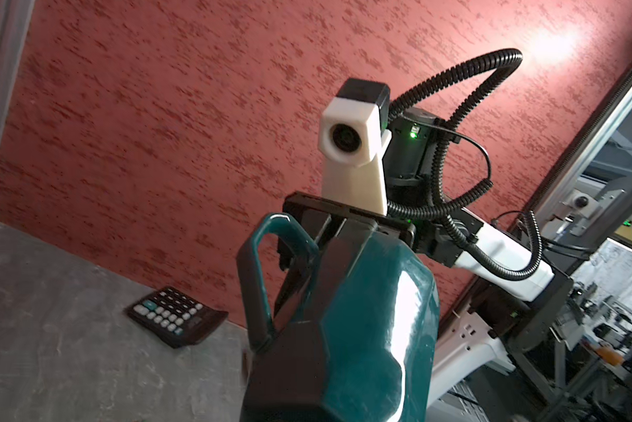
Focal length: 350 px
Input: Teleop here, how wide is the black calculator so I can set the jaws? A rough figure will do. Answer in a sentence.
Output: The true width of the black calculator is 14 cm.
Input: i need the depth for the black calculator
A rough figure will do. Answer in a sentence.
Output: Along the camera's viewing axis, the black calculator is 65 cm out.
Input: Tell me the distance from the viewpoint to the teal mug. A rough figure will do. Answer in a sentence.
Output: From the lens, the teal mug is about 12 cm away.
